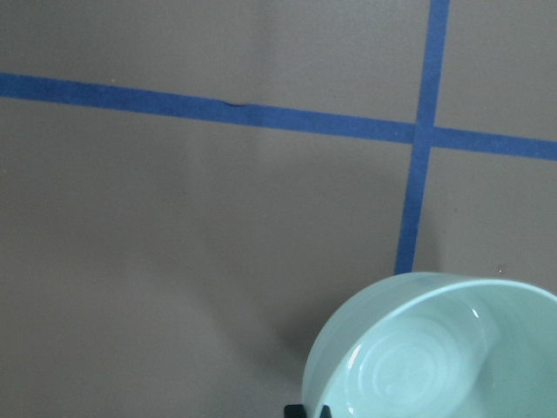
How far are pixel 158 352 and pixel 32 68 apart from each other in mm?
139

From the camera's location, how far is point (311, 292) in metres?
0.20

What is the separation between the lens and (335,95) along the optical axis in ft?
0.62

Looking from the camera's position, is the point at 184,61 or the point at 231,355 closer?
the point at 184,61

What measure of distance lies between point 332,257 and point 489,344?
0.09 meters

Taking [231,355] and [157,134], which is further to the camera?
[231,355]

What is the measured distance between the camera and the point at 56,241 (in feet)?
0.59

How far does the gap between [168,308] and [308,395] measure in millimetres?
76

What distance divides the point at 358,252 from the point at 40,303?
0.496ft

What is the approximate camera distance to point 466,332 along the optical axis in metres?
0.20

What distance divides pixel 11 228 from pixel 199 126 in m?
0.09

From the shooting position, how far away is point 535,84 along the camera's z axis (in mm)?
204

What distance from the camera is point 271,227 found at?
19.5 cm

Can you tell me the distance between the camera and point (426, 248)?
0.684ft

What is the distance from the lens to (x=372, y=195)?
200 millimetres

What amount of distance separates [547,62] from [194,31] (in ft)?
0.57

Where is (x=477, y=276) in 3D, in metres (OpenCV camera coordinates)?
(0.107, 0.035, 0.217)

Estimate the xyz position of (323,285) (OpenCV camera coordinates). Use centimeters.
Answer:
(2.2, 3.7, 20.3)

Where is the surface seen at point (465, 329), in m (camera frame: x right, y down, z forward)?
(0.091, 0.058, 0.197)

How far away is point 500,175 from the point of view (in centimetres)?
20.9

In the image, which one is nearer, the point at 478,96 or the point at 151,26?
the point at 151,26
